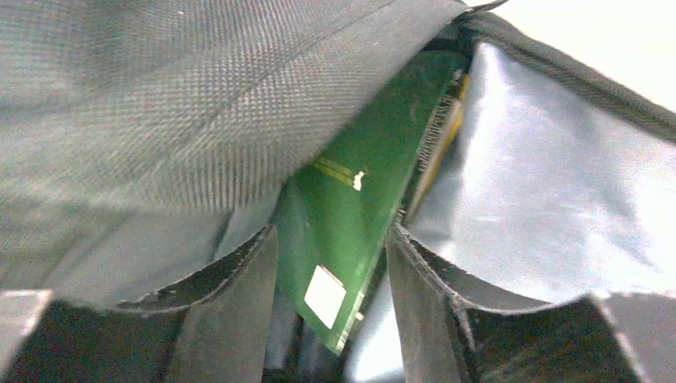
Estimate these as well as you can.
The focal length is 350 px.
The range from the camera to the surface at column 434, row 304 is 2.9 inches.
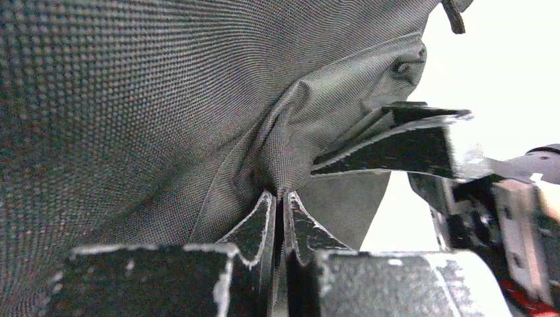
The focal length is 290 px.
The range from the camera to the surface at column 138, row 28 is 2.5 inches.
